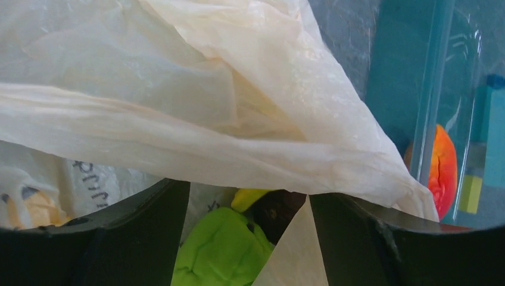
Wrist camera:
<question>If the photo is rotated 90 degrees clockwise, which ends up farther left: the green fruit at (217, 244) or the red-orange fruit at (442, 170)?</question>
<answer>The green fruit</answer>
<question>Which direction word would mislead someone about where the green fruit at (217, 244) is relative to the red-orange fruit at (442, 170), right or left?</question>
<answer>Right</answer>
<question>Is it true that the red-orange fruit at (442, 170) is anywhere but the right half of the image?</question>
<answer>No</answer>
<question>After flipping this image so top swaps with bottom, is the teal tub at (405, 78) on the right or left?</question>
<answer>Right</answer>
